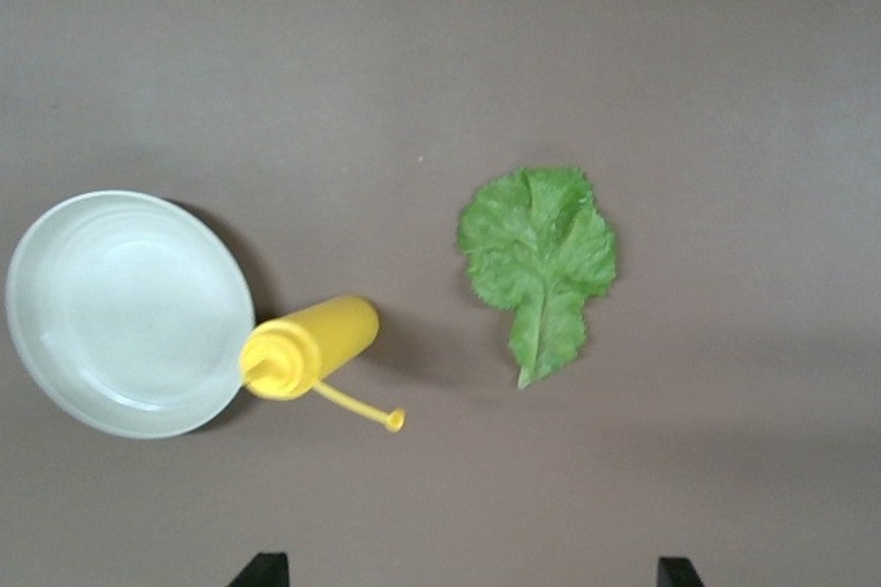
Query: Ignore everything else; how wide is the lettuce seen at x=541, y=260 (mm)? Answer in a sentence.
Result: The physical width of the lettuce seen at x=541, y=260 comes out to 111 mm.
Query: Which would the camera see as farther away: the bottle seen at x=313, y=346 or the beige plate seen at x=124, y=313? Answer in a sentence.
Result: Comparing the bottle seen at x=313, y=346 with the beige plate seen at x=124, y=313, the object at greater depth is the beige plate.
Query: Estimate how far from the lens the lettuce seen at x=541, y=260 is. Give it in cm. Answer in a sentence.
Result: The camera sees the lettuce seen at x=541, y=260 at a depth of 47.6 cm.
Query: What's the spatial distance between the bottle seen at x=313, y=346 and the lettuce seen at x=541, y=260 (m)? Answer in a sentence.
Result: The real-world distance between the bottle seen at x=313, y=346 and the lettuce seen at x=541, y=260 is approximately 0.183 m.
